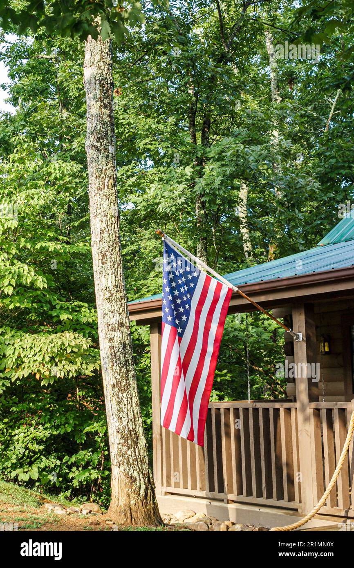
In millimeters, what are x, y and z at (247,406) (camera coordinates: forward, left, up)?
(7023, -881, -1539)

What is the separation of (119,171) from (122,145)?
1262 millimetres

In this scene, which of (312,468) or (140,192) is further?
(140,192)

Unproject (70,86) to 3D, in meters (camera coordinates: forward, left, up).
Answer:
(14.27, 2.72, 5.05)

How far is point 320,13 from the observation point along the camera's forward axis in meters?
6.84

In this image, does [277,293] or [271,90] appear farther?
[271,90]

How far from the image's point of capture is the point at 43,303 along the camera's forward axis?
11242 millimetres

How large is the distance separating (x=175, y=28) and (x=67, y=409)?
29.8 ft

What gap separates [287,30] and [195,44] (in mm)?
2717

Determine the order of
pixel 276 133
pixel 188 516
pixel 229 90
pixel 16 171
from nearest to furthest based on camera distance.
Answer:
1. pixel 188 516
2. pixel 16 171
3. pixel 229 90
4. pixel 276 133

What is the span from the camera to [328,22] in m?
6.30

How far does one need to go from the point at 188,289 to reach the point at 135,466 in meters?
2.05

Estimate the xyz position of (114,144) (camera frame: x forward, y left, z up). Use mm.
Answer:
(7027, 789, 1761)

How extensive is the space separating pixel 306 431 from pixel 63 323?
6723 mm

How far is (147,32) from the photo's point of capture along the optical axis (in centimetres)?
1312

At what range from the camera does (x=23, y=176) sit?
11.2 metres

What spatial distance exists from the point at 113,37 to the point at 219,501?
5904 millimetres

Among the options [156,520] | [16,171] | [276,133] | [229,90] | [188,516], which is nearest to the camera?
[156,520]

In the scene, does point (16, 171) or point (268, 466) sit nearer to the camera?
point (268, 466)

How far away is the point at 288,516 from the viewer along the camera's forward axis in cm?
635

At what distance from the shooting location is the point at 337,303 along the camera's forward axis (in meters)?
8.04

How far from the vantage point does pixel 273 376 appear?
1510 cm

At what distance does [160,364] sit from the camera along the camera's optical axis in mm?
8375
